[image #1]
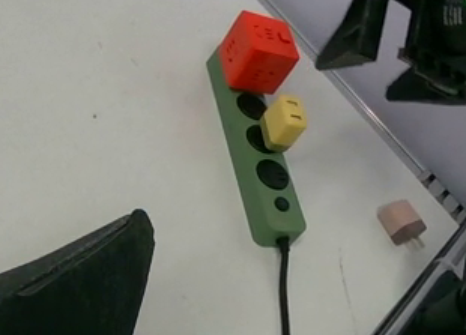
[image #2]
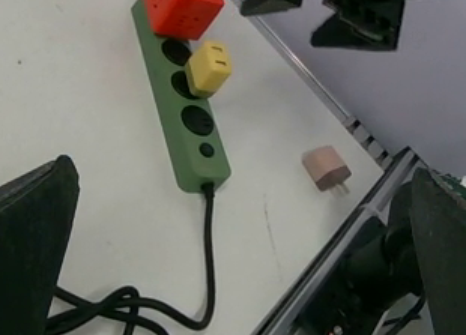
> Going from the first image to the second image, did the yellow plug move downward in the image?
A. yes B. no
B.
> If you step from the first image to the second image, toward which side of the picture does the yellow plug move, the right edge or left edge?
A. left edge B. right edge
A.
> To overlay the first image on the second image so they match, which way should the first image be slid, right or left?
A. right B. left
B.
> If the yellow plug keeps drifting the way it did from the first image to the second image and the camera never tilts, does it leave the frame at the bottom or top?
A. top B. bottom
A.
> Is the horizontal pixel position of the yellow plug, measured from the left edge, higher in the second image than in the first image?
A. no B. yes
A.
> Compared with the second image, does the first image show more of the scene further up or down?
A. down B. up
B.
